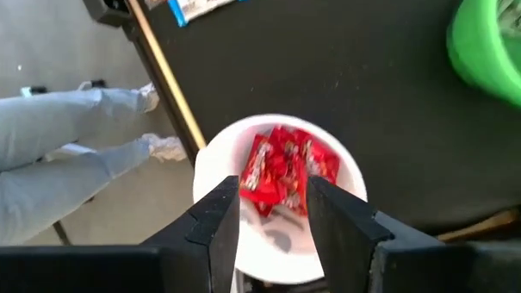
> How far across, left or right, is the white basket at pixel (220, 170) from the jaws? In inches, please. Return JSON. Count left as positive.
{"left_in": 1.7}
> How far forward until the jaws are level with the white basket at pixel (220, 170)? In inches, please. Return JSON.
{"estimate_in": 6.3}
